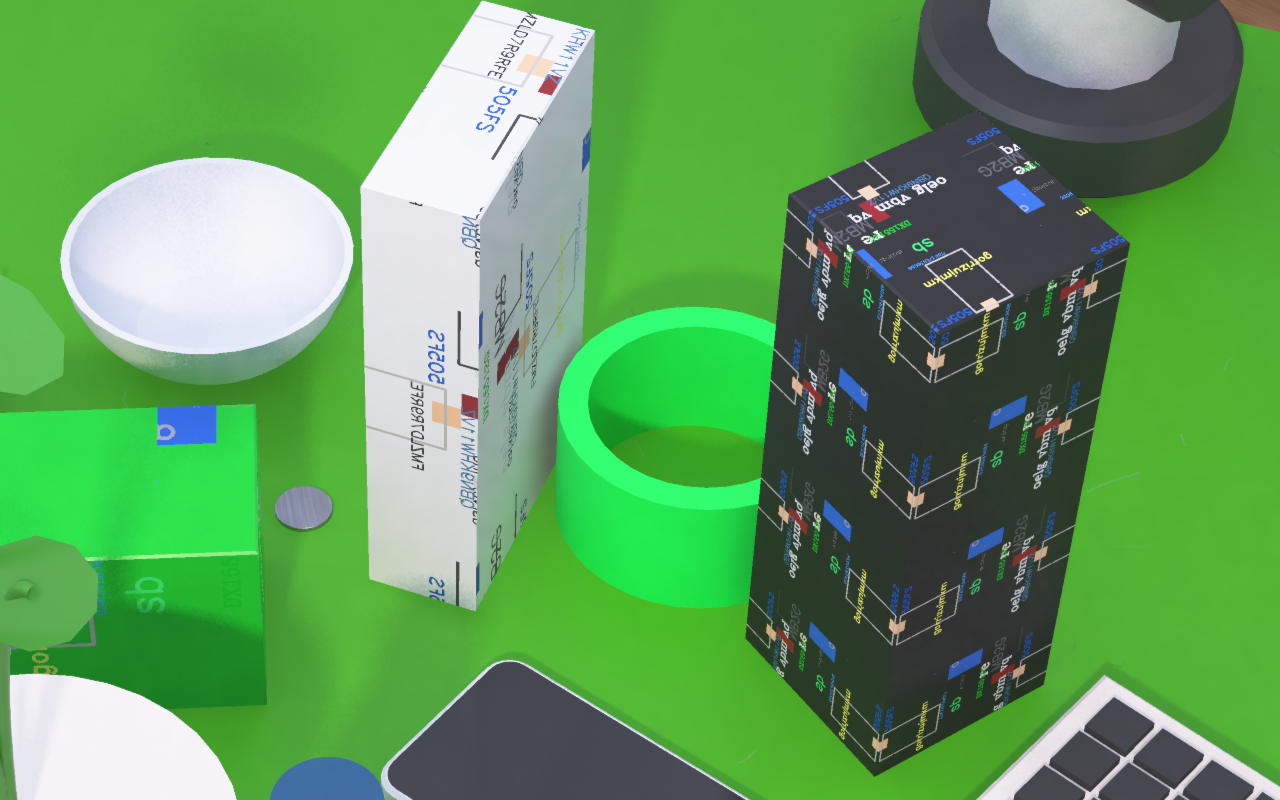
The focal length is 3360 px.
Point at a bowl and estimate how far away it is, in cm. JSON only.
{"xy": [207, 268], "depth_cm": 121.9}
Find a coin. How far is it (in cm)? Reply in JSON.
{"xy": [303, 509], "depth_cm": 114.1}
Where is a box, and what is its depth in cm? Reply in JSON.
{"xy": [474, 299], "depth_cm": 101.4}
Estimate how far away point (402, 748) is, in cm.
106.4
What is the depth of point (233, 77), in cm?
130.5
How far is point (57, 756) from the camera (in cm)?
92.4
